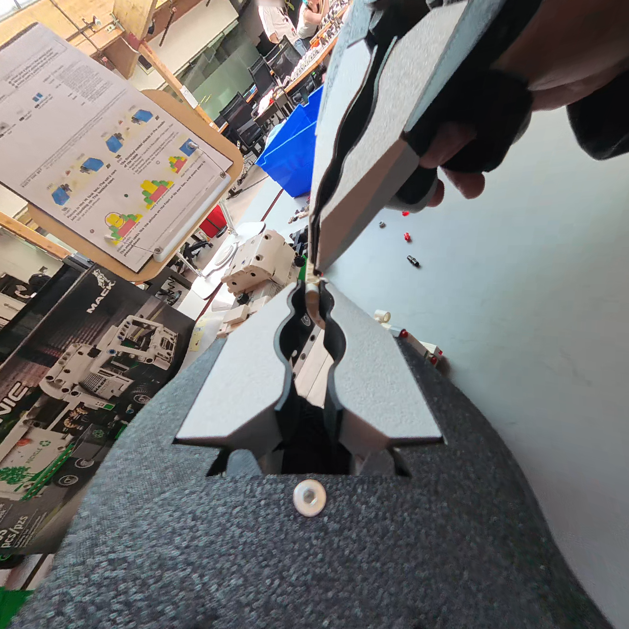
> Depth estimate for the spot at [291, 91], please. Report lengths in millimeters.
2875mm
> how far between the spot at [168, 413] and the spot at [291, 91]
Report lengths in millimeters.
3731mm
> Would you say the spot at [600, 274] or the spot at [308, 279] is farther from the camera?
the spot at [600, 274]
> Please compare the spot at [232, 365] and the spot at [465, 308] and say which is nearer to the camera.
the spot at [232, 365]
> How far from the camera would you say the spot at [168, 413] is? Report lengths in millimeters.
69mm
